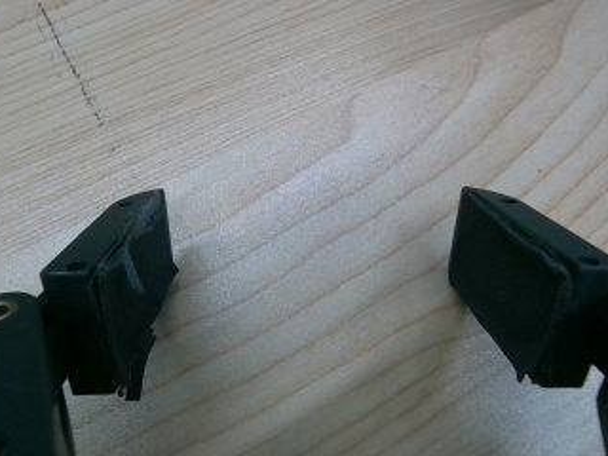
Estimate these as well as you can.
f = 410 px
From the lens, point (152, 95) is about 12.9 centimeters away.
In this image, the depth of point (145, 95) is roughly 12.9 centimeters.
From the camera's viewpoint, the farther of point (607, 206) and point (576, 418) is point (607, 206).
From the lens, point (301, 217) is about 11.2 centimeters away.
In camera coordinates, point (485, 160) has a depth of 12.3 centimeters.
